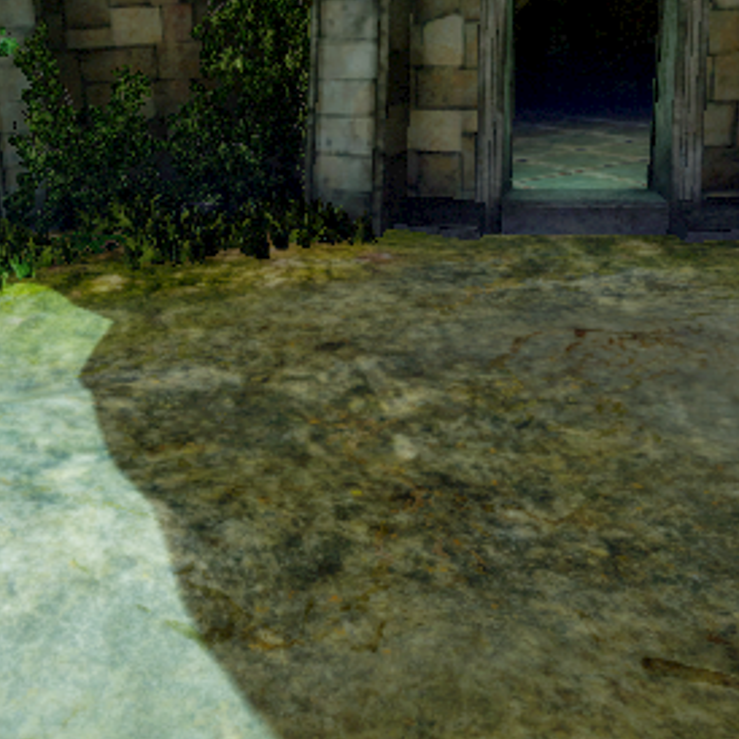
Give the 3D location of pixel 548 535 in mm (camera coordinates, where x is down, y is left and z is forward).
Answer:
(699, -745, 4141)

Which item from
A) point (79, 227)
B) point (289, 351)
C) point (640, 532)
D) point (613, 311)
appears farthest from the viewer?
point (79, 227)

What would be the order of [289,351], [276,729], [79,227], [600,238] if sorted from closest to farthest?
[276,729] → [289,351] → [600,238] → [79,227]

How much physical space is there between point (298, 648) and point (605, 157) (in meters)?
10.7

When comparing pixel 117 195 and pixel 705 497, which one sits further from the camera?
pixel 117 195

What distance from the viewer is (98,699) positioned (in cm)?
302

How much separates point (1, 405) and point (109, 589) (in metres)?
1.77

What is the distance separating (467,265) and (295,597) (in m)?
5.16

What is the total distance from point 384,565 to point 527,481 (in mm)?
1074

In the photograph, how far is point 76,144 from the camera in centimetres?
929

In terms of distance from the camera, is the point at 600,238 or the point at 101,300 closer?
the point at 101,300

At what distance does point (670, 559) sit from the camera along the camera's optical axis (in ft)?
13.3

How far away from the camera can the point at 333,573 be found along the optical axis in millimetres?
3766

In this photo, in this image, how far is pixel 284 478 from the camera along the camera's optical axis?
4346 millimetres

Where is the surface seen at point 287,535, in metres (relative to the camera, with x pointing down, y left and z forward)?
(0.70, 0.39, 3.89)

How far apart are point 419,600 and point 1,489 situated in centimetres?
194

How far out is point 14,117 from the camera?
9.16m

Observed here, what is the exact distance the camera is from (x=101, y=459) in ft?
14.3

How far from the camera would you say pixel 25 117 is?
9.19 m

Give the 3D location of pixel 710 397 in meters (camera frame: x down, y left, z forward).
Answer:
(0.11, -1.90, 5.46)

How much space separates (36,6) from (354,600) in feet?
26.5

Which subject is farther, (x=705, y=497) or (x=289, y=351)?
(x=289, y=351)

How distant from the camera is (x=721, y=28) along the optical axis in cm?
848
